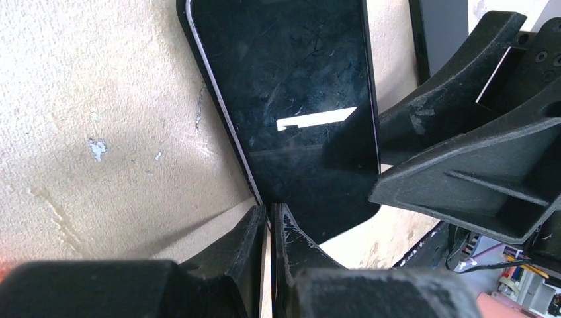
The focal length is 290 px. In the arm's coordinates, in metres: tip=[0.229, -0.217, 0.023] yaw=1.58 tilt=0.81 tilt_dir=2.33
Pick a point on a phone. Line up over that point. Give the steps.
Phone: pixel (281, 50)
Going straight down, the gripper lands at: (251, 197)
Error right in the picture ≈ 0.005 m
Error up in the picture ≈ 0.078 m
Picture right, in the arm's axes = (cos(yaw), sin(yaw)) = (cos(1.58), sin(1.58)) = (-0.009, 1.000)
Picture up, in the arm's axes = (-sin(yaw), cos(yaw)) = (-1.000, -0.009)
Move = error right · picture right + error up · picture up = 0.005 · (-0.009, 1.000) + 0.078 · (-1.000, -0.009) = (-0.078, 0.004) m
New position = tip + move = (0.229, -0.217) + (-0.078, 0.004) = (0.151, -0.213) m
Distance to move = √((-0.078)² + 0.004²) = 0.078 m
Lined up to begin with (within 0.02 m)? 0.078 ≥ 0.02, so no
